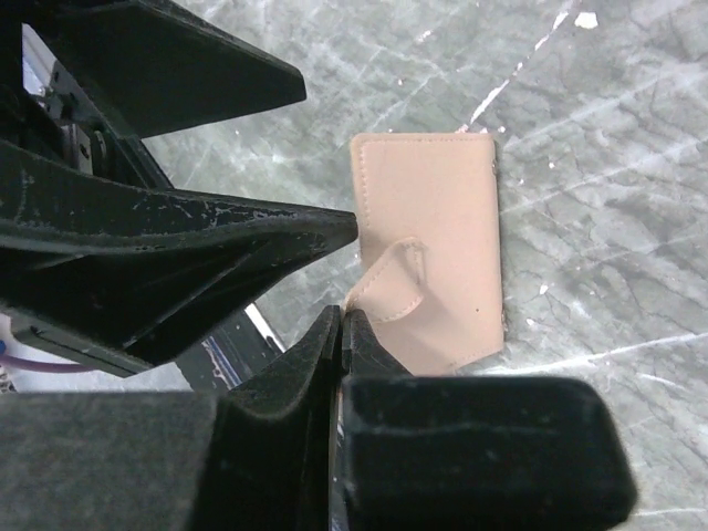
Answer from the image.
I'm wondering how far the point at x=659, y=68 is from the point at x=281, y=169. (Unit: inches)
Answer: 8.1 inches
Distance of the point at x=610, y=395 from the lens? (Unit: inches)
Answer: 7.9 inches
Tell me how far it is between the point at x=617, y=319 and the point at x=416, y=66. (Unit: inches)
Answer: 6.2 inches
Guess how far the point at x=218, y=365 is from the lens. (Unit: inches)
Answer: 13.7 inches
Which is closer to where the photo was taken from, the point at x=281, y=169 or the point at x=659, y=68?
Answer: the point at x=659, y=68
